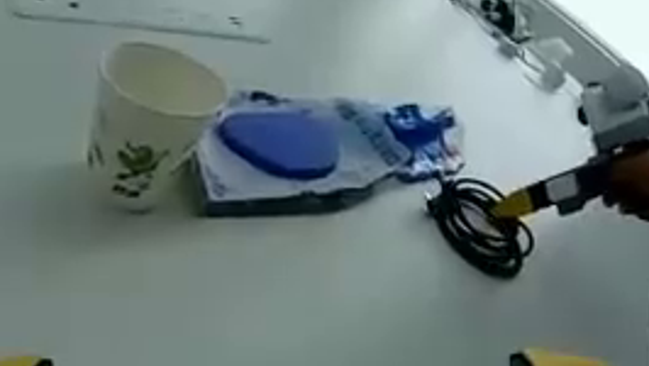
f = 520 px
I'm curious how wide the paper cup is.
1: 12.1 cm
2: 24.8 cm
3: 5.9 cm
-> 3
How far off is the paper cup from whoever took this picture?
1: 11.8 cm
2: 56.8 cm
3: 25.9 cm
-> 3
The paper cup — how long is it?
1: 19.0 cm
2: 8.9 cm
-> 2
